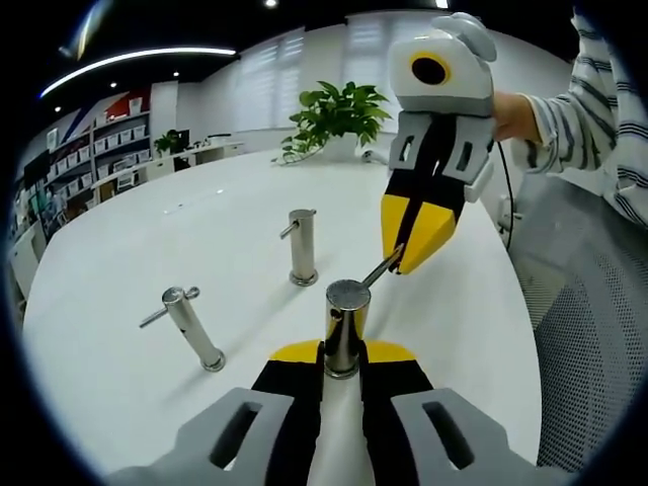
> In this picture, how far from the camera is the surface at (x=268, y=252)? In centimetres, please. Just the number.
23.3
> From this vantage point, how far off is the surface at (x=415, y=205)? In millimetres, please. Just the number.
133
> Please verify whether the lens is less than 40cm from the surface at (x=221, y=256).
yes
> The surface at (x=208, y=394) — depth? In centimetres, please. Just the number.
9.1
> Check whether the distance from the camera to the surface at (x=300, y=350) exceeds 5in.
no
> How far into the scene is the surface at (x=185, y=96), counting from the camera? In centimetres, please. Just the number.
314.0
